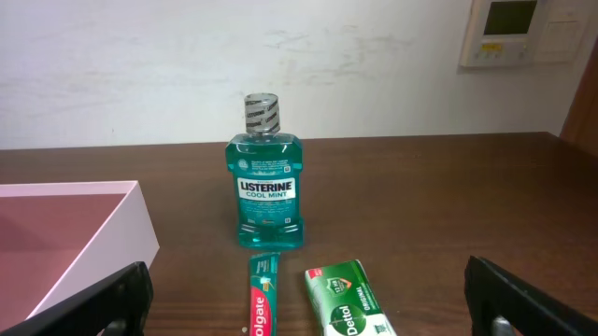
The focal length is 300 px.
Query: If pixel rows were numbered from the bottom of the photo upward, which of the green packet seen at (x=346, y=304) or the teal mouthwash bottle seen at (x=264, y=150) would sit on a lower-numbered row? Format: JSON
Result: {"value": "the green packet"}
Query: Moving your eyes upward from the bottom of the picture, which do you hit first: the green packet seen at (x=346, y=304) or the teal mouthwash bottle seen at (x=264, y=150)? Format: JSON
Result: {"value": "the green packet"}
